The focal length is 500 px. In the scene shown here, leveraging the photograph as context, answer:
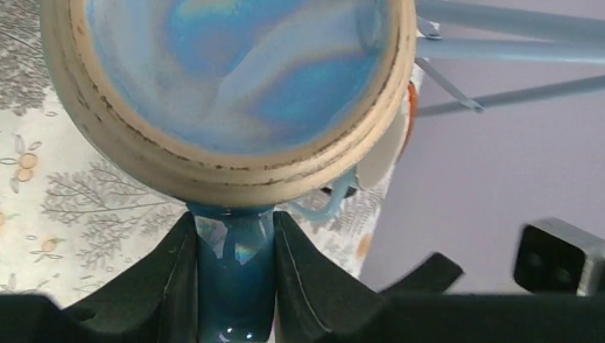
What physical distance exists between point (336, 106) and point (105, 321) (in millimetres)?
59

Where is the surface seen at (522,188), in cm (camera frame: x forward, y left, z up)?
(72.9, -30.1, -2.2)

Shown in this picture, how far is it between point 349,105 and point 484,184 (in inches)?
27.52

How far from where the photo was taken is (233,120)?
0.097 meters

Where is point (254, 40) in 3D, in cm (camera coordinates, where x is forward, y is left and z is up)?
(9.9, 1.0, 2.6)

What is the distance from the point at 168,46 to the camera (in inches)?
3.72

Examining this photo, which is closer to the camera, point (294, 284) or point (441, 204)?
point (294, 284)

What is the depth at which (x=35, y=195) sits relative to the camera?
26.9cm

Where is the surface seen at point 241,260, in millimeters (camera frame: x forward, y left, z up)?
(113, 14, -20)

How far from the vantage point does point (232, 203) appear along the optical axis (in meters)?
0.099

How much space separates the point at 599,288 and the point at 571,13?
520 mm

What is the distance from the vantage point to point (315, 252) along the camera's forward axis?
0.106 meters

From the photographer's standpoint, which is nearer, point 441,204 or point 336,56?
point 336,56

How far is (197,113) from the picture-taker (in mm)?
95

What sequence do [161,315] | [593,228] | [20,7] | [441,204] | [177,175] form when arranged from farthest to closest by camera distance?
[441,204]
[593,228]
[20,7]
[177,175]
[161,315]

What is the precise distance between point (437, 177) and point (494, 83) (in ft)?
0.519

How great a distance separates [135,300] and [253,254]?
0.040m

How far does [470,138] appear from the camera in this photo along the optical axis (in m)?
0.758

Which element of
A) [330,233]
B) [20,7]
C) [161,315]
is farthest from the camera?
[330,233]

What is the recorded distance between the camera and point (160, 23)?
0.309 feet

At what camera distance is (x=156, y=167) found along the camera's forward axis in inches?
3.64

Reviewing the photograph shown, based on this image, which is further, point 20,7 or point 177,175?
point 20,7
